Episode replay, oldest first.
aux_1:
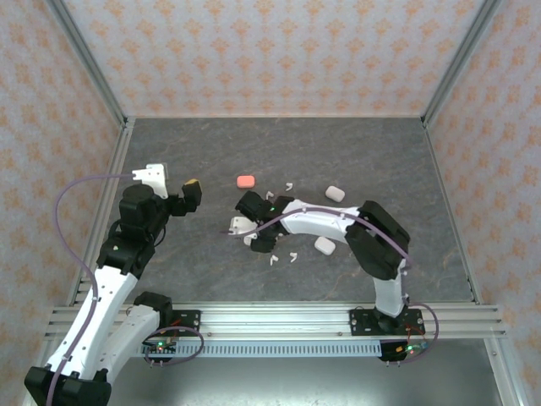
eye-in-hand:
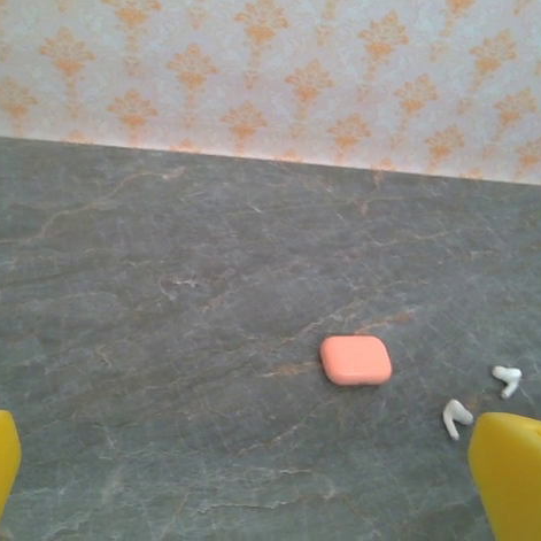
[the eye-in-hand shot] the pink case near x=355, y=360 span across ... 4.3 cm.
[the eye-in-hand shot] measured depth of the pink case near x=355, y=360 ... 38.6 cm.
